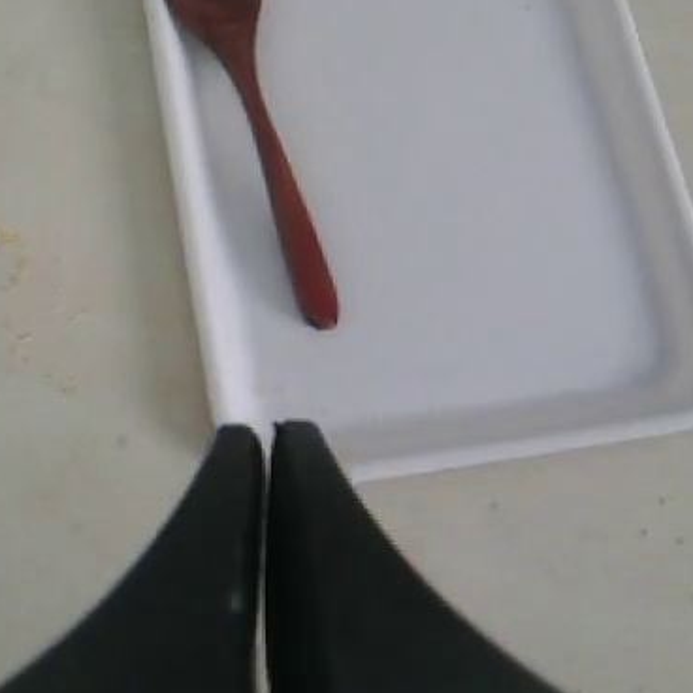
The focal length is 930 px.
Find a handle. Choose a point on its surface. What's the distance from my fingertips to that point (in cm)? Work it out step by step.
Where the fingertips would meet: at (269, 489), depth ≈ 12.0 cm
Handle: at (307, 268), depth ≈ 34.8 cm
Ahead = object depth - fingertip depth = 34.8 - 12.0 = 22.8 cm
Right of the fingertips ≈ 1.4 cm
Down from the fingertips ≈ -2.2 cm
Distance = sqrt(ahead^2 + right^2 + down^2) = sqrt(22.8^2 + 1.4^2 + (-2.2)^2) = 22.9 cm
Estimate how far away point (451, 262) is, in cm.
35.9
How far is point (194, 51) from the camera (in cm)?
37.6
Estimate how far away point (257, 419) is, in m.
0.337
